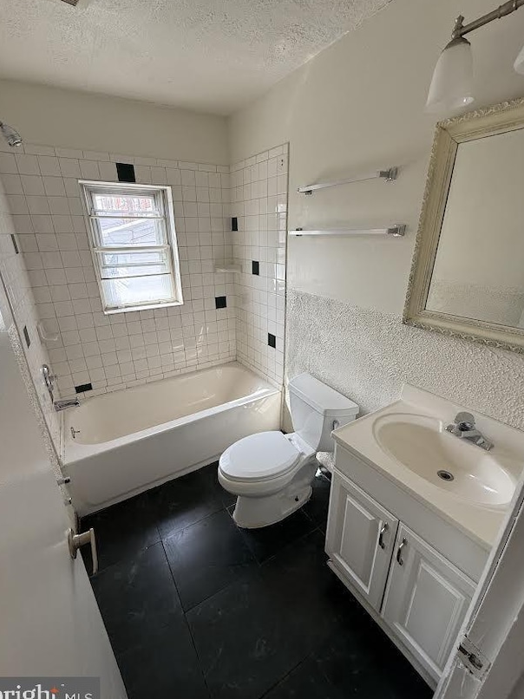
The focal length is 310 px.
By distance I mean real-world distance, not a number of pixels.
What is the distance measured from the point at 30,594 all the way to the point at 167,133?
2.48 metres

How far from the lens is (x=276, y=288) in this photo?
2134mm

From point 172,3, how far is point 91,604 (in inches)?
78.2

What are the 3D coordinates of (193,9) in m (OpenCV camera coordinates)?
(-0.26, -1.30, 1.14)

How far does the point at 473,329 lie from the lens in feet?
3.74

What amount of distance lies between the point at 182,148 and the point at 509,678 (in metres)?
2.70

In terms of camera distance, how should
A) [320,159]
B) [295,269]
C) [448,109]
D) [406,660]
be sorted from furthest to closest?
[295,269]
[320,159]
[406,660]
[448,109]

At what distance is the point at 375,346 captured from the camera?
1.52 meters

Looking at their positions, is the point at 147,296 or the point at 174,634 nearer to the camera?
the point at 174,634

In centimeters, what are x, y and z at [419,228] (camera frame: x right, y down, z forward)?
(62, -48, 122)

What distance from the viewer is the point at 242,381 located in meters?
2.72

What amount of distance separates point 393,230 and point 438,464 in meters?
0.96

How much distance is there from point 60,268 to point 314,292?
5.42 feet

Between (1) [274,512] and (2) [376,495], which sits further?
(1) [274,512]

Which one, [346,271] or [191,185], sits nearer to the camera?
[346,271]

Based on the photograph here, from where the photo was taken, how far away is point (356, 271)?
1522 millimetres

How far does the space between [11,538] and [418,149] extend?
1592 millimetres

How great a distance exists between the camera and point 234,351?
2888 millimetres

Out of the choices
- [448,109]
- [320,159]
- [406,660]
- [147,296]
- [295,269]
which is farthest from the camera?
[147,296]

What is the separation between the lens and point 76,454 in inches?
67.0

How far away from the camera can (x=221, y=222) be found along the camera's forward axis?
2449 millimetres

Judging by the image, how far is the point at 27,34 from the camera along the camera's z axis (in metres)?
1.24

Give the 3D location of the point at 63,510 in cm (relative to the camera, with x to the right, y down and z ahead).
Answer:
(-51, 42, 79)
